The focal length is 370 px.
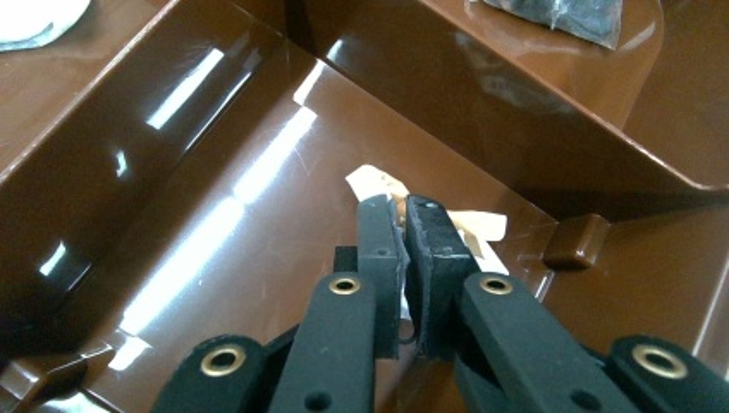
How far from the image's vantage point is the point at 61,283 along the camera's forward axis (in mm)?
99

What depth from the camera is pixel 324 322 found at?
0.060 meters

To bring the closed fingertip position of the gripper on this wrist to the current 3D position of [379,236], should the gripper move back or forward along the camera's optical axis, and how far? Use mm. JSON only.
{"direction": "back", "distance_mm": 31}

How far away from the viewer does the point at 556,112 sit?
3.62 inches

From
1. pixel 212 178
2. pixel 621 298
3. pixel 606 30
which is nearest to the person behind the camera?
pixel 621 298

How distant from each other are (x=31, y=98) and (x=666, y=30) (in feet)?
0.766

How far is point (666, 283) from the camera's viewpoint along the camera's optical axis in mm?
85

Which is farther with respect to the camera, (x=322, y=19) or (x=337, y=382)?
(x=322, y=19)

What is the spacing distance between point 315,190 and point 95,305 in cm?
7.3

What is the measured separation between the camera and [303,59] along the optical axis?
12.9cm

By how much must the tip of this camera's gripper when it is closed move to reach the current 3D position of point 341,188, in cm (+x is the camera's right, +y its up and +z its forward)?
(-1.7, 1.4, 1.0)

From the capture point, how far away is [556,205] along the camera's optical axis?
125 millimetres

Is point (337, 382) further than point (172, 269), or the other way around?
point (172, 269)

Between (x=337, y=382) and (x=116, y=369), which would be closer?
(x=337, y=382)

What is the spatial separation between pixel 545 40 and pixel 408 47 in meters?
0.077

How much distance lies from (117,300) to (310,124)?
79 millimetres

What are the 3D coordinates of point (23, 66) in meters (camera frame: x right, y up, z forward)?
(-0.107, 0.044, 0.116)

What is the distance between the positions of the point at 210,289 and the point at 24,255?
4.5 centimetres

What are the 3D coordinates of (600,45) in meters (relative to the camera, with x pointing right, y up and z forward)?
(0.094, 0.064, 0.148)

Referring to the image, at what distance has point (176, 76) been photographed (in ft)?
0.293

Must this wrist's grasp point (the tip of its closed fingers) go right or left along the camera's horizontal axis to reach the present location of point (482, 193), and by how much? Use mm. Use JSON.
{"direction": "right", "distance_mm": 31}

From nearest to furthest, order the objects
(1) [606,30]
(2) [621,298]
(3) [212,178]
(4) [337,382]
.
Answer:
(4) [337,382], (2) [621,298], (3) [212,178], (1) [606,30]

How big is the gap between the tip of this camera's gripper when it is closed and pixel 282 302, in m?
0.041

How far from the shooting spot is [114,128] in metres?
0.081

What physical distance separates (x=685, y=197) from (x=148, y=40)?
126 mm

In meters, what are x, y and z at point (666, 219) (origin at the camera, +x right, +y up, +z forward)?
(0.078, -0.003, 0.096)

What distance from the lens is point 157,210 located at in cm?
11.5
